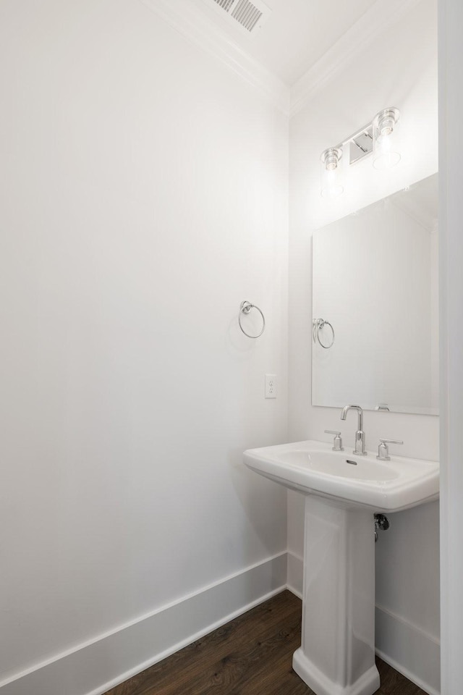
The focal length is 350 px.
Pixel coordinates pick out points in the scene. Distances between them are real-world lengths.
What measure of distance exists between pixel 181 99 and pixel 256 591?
7.51 ft

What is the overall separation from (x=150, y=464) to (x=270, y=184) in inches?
60.3

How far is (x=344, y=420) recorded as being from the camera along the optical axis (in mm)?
1459

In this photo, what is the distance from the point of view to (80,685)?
1143 mm

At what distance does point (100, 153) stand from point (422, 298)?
4.38ft

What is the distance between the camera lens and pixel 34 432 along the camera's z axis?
111 cm

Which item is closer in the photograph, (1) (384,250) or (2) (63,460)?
(2) (63,460)

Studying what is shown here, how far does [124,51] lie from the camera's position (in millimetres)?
1357

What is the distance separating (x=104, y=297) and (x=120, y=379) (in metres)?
0.31

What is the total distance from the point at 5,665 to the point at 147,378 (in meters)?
0.96

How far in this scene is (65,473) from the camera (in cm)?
117

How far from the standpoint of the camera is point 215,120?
1649mm

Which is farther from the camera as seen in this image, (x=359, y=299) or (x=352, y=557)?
(x=359, y=299)

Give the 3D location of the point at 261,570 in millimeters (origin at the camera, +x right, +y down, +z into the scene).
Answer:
(146, 1088, 1682)

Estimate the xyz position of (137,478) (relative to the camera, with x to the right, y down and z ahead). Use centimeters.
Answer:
(-36, 50, 132)

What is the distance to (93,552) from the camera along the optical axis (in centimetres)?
120

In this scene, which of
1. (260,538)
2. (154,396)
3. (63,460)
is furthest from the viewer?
(260,538)

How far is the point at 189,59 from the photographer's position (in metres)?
1.56

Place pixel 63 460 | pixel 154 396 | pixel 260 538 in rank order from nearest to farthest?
pixel 63 460 → pixel 154 396 → pixel 260 538

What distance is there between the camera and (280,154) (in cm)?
194

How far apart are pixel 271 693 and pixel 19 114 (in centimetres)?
211

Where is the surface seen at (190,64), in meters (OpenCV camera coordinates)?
(-0.19, -1.29, 1.57)

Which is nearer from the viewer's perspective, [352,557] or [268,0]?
[352,557]
